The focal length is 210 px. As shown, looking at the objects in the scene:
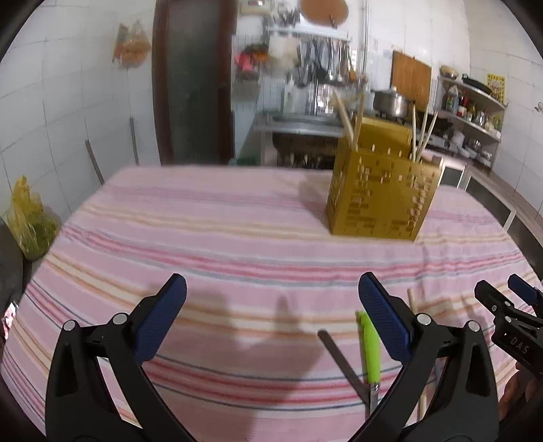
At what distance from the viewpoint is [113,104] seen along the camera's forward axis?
1045 millimetres

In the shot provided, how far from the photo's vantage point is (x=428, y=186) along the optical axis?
23.6cm

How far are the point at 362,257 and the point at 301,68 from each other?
4.444 feet

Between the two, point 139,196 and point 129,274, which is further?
point 139,196

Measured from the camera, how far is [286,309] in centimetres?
19.6

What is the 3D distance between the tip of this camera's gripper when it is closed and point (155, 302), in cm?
7.5

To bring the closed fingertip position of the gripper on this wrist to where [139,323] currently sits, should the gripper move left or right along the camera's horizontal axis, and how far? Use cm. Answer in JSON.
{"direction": "left", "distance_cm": 4.9}

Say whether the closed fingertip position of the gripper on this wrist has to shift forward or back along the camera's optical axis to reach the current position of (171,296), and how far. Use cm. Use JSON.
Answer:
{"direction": "back", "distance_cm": 4.4}

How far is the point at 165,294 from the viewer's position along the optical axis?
0.08m

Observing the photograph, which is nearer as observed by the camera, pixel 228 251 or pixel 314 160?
pixel 228 251

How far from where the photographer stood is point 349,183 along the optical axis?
0.822 feet

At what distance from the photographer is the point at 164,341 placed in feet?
0.50

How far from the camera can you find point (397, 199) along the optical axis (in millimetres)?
252

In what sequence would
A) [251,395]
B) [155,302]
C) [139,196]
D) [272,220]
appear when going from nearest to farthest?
[155,302] < [251,395] < [272,220] < [139,196]

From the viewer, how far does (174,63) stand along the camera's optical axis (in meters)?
1.12

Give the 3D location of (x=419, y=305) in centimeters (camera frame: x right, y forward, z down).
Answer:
(17.6, 18.7, 10.6)

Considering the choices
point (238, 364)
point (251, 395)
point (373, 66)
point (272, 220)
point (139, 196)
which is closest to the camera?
point (251, 395)

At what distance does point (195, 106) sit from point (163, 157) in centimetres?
52.2

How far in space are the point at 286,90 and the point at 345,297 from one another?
4.588ft

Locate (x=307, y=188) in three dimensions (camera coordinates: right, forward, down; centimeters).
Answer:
(7.1, 40.0, -5.5)

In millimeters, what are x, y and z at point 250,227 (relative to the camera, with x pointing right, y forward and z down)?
(-29, 296, 15)

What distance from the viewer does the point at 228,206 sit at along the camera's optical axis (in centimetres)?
33.5

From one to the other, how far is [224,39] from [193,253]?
152.9 centimetres

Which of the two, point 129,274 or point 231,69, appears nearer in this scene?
point 129,274

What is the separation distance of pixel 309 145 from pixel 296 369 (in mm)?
1049

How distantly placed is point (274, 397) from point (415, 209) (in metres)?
0.29

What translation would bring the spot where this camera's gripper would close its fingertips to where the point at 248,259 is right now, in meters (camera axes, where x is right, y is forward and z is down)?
(-0.027, 0.118, 0.016)
